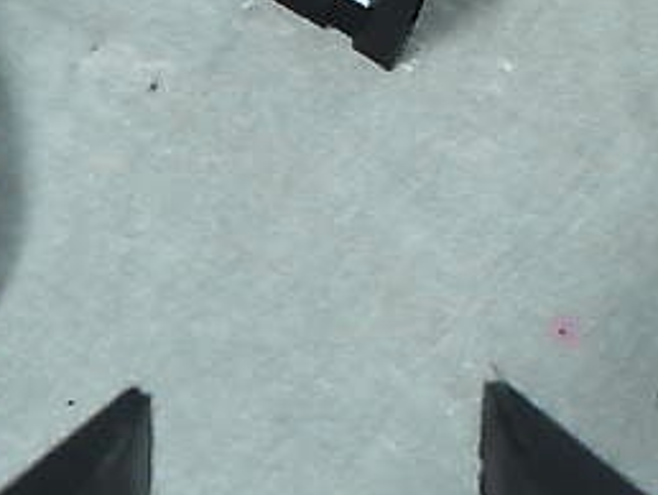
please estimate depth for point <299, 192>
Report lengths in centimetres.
38.3
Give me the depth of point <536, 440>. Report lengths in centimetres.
10.8
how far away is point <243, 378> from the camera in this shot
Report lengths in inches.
14.4
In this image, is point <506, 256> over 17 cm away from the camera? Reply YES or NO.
YES
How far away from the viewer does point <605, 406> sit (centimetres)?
37.6
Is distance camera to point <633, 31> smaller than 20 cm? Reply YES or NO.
NO
